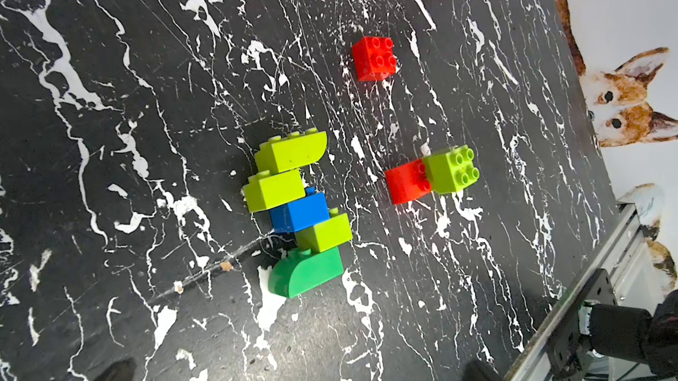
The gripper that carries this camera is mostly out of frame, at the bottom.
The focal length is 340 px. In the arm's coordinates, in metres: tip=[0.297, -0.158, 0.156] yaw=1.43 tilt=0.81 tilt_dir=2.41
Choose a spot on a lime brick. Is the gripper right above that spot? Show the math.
Lime brick: at (326, 234)
Going straight down, the gripper lands at: (188, 309)
Error right in the image ≈ 0.084 m
Error up in the image ≈ 0.045 m
Image right, in the arm's axes = (cos(yaw), sin(yaw)) = (cos(1.43), sin(1.43)) = (0.140, 0.990)
Image up, in the arm's axes = (-sin(yaw), cos(yaw)) = (-0.990, 0.140)
Move = error right × image right + error up × image up = 0.084 × (0.140, 0.990) + 0.045 × (-0.990, 0.140) = (-0.033, 0.089) m
New position = tip + move = (0.297, -0.158) + (-0.033, 0.089) = (0.264, -0.069) m
Distance to move = √((-0.033)² + 0.089²) = 0.095 m
Lined up (within 0.02 m)? 0.095 ≥ 0.02, so no
